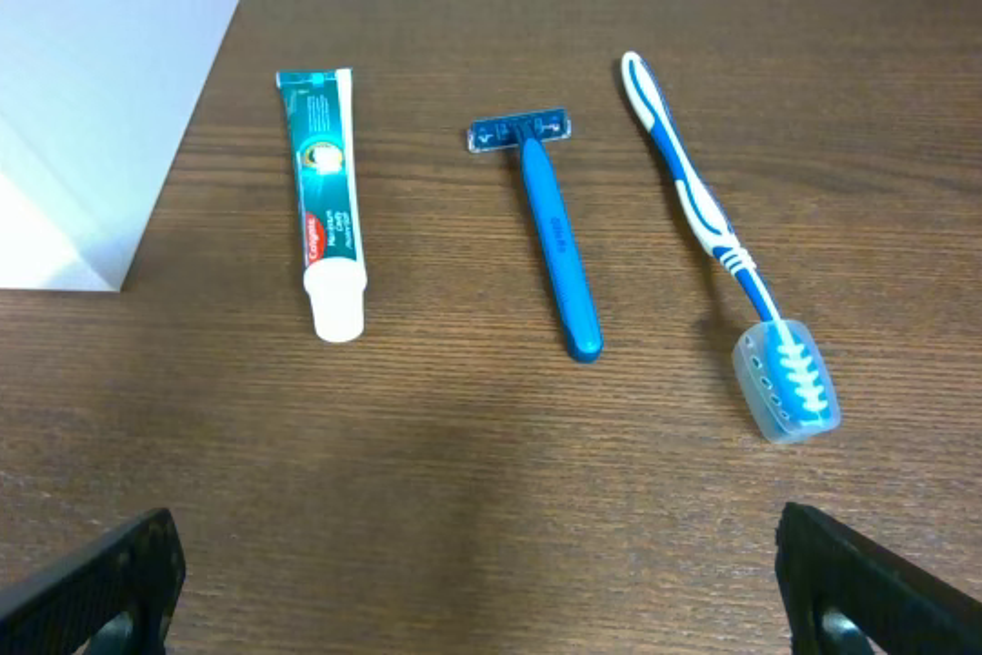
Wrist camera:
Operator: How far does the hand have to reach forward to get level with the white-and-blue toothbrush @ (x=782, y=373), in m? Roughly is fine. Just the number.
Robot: 0.08
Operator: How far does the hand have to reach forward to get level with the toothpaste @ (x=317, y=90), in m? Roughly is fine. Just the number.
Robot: 0.21
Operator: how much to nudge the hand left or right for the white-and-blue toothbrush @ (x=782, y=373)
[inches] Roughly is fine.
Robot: right 4
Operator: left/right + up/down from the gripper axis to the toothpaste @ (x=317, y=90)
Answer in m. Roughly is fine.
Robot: left 0.07, up 0.06
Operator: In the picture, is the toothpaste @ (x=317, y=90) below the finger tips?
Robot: no
